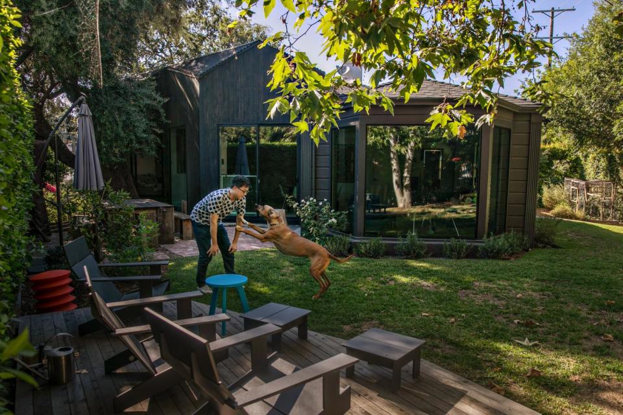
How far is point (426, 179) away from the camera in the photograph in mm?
8844

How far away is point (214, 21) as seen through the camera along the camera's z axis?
1636 cm

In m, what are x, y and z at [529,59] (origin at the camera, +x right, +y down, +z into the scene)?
(2.08, -1.41, 4.12)

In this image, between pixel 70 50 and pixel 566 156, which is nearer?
pixel 70 50

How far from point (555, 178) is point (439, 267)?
12.5m

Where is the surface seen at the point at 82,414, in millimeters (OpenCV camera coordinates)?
(-1588, 1435, 2994)

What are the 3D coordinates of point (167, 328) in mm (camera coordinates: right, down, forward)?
(-826, 693, 2477)

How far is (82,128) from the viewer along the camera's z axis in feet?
19.7

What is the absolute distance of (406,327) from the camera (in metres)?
4.87

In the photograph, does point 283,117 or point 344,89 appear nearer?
point 344,89

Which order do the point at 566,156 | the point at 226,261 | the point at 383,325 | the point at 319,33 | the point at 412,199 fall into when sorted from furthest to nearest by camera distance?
the point at 566,156, the point at 412,199, the point at 226,261, the point at 383,325, the point at 319,33

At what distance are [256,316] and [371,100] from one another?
2.34m

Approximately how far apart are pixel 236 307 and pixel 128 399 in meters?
2.47

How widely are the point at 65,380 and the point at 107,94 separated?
29.4 feet

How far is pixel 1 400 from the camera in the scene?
1577mm

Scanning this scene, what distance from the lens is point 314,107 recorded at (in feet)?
11.1

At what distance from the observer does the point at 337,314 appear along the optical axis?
5254mm

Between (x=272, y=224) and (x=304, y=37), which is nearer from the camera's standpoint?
(x=304, y=37)

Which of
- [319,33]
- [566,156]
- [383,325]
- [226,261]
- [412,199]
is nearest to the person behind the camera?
[319,33]

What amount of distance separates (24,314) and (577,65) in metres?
17.8

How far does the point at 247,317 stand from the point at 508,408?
2.31m

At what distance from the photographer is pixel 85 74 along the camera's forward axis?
980cm

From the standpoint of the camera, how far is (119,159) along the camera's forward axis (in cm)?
1134
